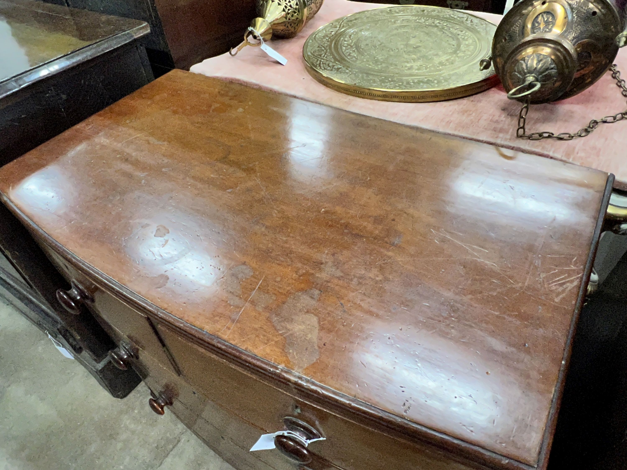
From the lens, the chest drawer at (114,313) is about 1.0 m away.
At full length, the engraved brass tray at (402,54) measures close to 0.5 m.
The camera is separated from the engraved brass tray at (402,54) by 1.4 m.
